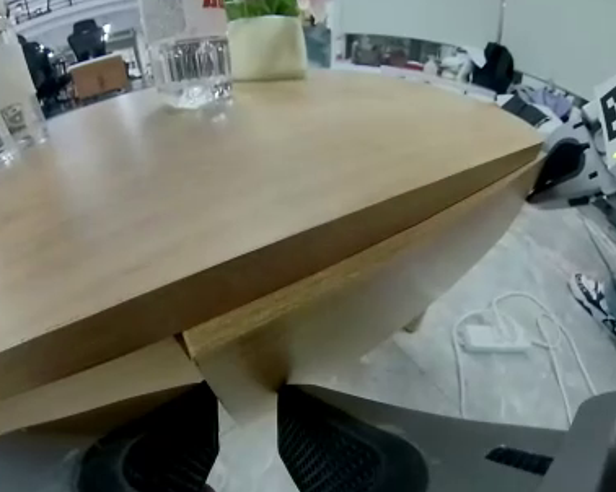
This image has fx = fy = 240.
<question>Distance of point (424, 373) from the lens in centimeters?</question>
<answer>Approx. 48 cm.</answer>
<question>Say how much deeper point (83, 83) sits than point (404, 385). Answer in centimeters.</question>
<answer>Approx. 129 cm.</answer>
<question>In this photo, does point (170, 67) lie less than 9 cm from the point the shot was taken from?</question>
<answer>No.</answer>
